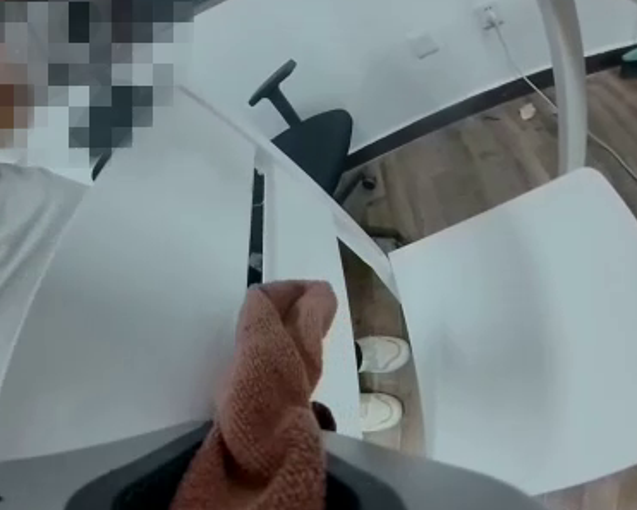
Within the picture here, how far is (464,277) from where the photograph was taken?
409 mm

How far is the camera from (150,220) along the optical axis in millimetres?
116

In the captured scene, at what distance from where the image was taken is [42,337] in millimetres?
54

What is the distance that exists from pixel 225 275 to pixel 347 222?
25.7cm

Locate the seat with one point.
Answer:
(538, 313)

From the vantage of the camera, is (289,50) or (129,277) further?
(289,50)

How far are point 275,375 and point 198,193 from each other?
0.125 m

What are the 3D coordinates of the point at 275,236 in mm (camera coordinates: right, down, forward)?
(-34, -16, 211)

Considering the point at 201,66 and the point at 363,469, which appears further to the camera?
the point at 201,66

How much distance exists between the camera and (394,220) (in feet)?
3.615

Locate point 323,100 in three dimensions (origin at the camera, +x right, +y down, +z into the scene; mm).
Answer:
(47, -660, 1084)

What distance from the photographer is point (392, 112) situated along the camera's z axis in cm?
113.4

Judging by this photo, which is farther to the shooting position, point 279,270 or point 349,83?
point 349,83

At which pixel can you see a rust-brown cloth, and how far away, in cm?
[256,428], 7.1 cm

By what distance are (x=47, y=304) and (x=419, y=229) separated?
1.077 metres

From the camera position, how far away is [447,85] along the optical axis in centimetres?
101.0

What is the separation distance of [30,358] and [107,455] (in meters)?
0.044

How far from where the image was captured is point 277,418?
76 millimetres

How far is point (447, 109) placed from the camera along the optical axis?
1.097 meters
